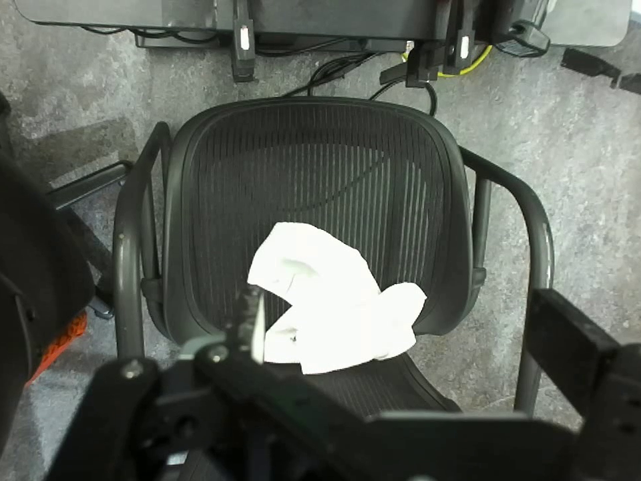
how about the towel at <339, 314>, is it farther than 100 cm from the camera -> no
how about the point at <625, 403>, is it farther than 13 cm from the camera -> no
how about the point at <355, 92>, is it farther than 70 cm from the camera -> yes
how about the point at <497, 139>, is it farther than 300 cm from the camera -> no
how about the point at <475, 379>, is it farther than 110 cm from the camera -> yes
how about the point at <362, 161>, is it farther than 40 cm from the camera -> yes
